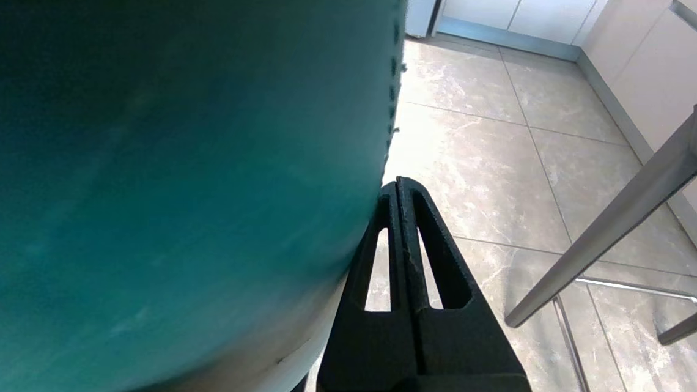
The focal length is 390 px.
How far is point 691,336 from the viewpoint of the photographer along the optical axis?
3.096ft

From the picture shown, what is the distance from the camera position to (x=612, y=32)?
1750mm

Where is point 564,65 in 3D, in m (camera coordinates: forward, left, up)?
(1.920, -1.070, 0.647)

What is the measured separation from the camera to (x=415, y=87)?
5.113 ft

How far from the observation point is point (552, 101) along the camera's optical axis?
165.9 centimetres

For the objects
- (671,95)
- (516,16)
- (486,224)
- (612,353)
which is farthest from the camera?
(516,16)

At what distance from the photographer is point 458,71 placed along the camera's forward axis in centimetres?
170.7

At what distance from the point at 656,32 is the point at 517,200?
38.09 inches

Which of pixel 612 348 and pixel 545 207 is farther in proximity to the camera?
pixel 545 207

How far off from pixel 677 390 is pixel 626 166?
33.79 inches

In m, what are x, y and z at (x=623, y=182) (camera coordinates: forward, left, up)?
(1.353, -0.978, 0.048)

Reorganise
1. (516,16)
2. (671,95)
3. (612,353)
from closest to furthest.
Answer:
1. (612,353)
2. (671,95)
3. (516,16)

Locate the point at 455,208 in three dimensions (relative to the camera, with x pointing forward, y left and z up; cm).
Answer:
(113.0, -31.1, -3.7)

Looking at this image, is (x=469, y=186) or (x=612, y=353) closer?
(x=612, y=353)

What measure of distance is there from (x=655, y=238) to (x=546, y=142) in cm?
47.8

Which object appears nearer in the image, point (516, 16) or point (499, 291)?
point (499, 291)

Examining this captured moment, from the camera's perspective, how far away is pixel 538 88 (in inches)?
67.97

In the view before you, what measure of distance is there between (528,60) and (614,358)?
1.493 metres

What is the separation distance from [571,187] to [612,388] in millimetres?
670

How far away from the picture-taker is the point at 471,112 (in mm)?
1504

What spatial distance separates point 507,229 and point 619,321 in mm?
353

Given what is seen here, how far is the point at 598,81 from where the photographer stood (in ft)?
5.904

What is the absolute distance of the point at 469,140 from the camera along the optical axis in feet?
4.512
